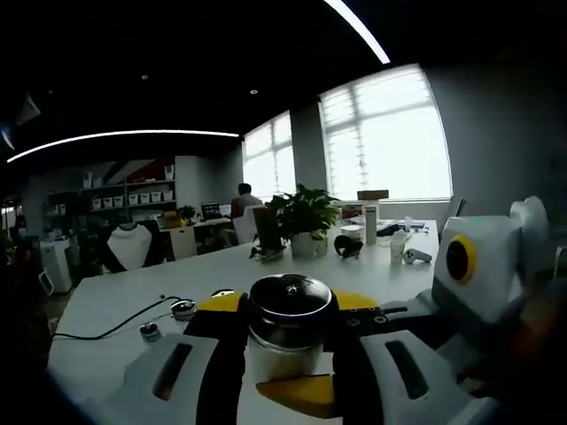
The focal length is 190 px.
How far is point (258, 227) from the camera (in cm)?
115.1
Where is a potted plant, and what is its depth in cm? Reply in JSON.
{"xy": [306, 214], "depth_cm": 90.2}
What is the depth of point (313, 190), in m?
0.909
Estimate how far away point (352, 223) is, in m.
1.578
